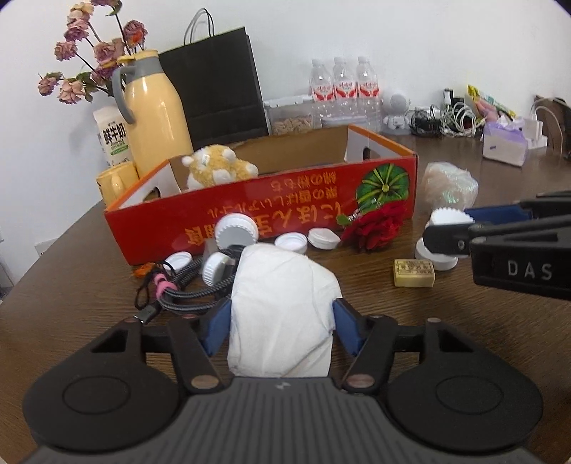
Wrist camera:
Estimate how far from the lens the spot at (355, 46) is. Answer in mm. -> ~585 mm.
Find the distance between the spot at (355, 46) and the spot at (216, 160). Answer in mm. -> ~598 mm.
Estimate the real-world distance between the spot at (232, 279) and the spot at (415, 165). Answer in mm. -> ~201 mm.
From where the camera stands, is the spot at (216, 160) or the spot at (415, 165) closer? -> The spot at (415, 165).
